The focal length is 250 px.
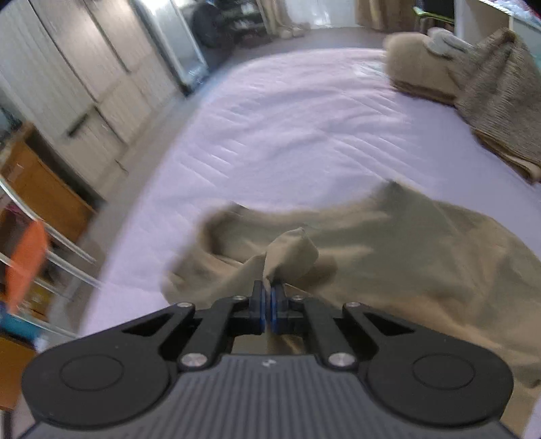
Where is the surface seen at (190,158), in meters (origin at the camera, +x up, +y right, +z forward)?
(0.107, -0.124, 0.379)

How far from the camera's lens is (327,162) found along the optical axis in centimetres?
29.3

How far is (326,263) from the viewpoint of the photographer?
0.657 ft

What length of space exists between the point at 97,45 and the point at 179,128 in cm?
84.8

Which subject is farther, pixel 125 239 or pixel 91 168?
pixel 91 168

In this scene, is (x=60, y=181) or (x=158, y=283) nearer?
(x=158, y=283)

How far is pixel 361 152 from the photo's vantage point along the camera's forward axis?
0.947 ft

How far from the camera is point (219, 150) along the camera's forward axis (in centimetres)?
36.1

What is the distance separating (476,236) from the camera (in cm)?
18.5

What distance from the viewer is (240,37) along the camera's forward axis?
222.6cm

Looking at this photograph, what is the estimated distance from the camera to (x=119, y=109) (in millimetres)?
1279

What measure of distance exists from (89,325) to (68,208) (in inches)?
50.29

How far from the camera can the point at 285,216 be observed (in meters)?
0.250

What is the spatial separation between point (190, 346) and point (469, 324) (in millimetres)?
217

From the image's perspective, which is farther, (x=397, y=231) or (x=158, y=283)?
(x=158, y=283)

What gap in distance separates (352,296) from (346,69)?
0.425 metres

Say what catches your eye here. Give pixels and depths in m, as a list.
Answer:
- sheet (287,128): 0.343 m

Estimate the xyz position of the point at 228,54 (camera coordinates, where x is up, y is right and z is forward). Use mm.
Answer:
(1744, -401, 2107)
